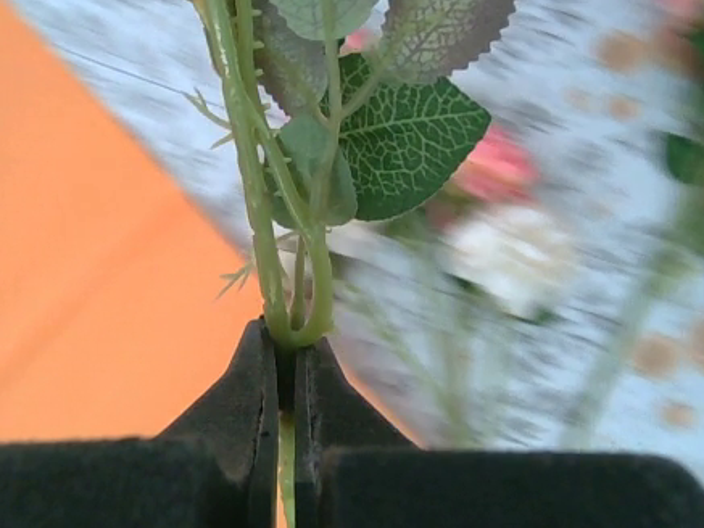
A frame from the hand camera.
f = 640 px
Range to the surface at (691, 86)? [mm] Digits only.
428

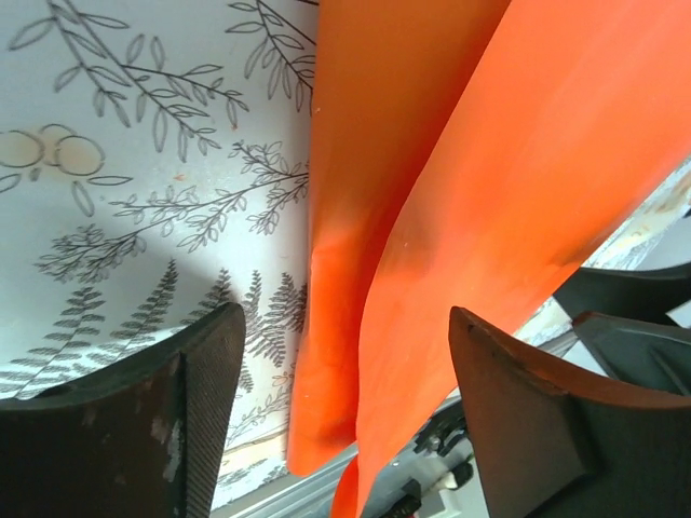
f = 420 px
Range to the surface at (141, 358)? [mm] Digits only.
96

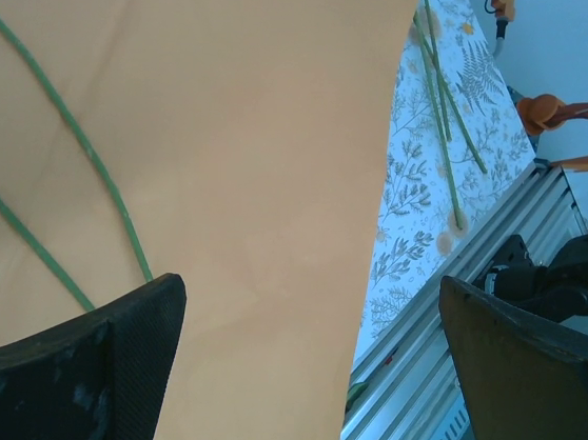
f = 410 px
Range to the surface at (371, 30)? [mm] Digits only.
470

